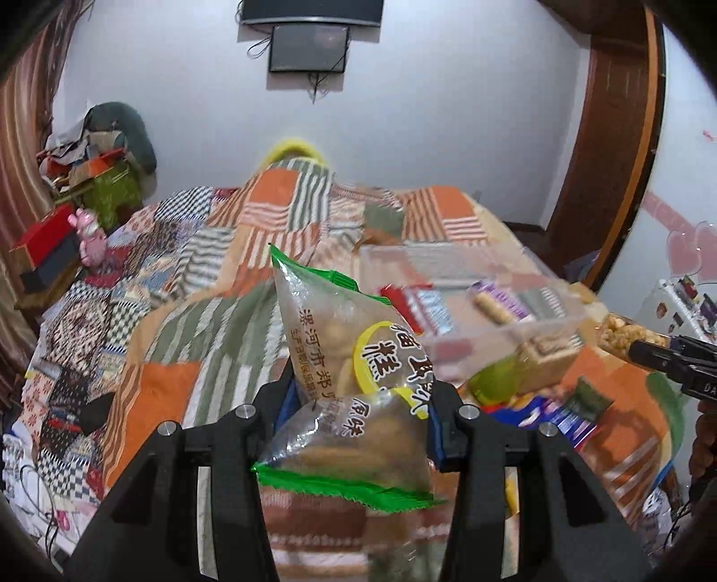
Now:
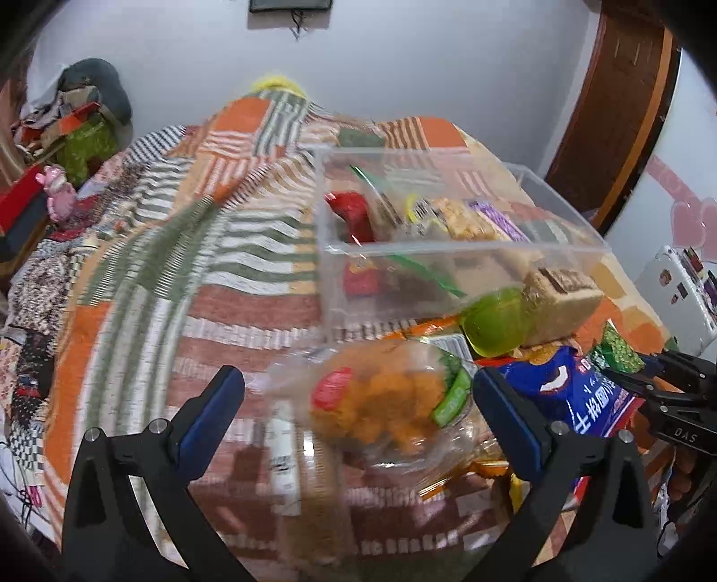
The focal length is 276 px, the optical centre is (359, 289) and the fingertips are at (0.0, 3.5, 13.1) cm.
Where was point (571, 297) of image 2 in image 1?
[550, 357]
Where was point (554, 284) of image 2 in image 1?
[538, 350]
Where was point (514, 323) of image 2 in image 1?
[508, 380]
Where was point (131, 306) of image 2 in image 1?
[219, 372]
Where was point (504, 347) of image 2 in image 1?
[501, 396]
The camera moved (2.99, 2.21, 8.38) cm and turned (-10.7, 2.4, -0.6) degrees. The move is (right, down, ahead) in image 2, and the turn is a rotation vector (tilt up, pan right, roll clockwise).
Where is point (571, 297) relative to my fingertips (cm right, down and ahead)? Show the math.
In image 1: (550, 357)
Lens distortion: too large to triangulate
Depth by eye ≈ 15.1 cm
Right of the camera ≈ 14.9 cm
Down from the camera ≈ 0.5 cm
Offset = (right, down, depth) − fingertips = (14.9, 0.5, 15.1) − (0.0, 3.5, 13.1) = (14.9, -3.0, 2.0) cm
Would the fingertips close on that exact spot? no
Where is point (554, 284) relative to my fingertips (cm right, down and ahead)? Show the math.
In image 1: (538, 350)
Lens distortion: too large to triangulate
Depth by eye ≈ 15.9 cm
Right of the camera ≈ 13.8 cm
Down from the camera ≈ -0.3 cm
Offset = (right, down, depth) − fingertips = (13.8, -0.3, 15.9) − (0.0, 3.5, 13.1) = (13.8, -3.8, 2.8) cm
Would the fingertips close on that exact spot? no
